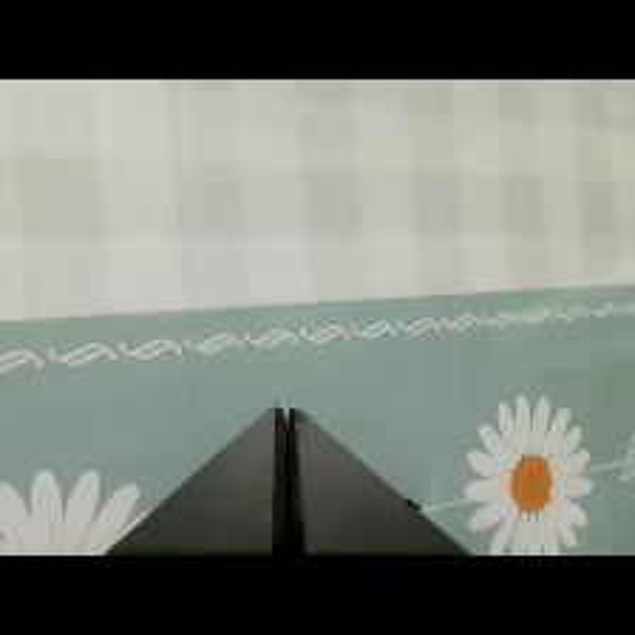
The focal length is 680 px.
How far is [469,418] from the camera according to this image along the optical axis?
448mm

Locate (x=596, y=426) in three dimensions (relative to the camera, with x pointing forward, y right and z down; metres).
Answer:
(0.506, 0.223, 0.073)

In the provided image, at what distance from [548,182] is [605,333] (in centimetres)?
12.2

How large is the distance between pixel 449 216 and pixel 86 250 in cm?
23.5

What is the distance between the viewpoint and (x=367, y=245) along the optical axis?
16.34 inches

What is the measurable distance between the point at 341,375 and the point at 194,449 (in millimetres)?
99

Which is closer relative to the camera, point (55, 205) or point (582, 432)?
point (55, 205)

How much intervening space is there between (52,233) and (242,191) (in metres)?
0.105

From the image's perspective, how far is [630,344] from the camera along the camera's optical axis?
52.7 centimetres

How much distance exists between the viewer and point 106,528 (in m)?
0.336

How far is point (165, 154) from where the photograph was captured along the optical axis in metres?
0.358

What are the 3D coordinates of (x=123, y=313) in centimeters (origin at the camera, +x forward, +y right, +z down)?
(34.4, -8.7, -0.8)

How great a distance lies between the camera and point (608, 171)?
523mm

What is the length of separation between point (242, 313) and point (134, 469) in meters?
0.100

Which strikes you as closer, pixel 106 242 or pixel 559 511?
pixel 106 242

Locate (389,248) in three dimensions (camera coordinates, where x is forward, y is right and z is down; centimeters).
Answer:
(42.3, 5.8, -5.0)

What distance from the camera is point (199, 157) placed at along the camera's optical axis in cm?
36.7

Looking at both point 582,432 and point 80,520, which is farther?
point 582,432

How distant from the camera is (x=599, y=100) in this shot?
521mm

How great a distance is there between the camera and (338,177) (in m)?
0.407

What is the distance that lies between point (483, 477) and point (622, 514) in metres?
0.142
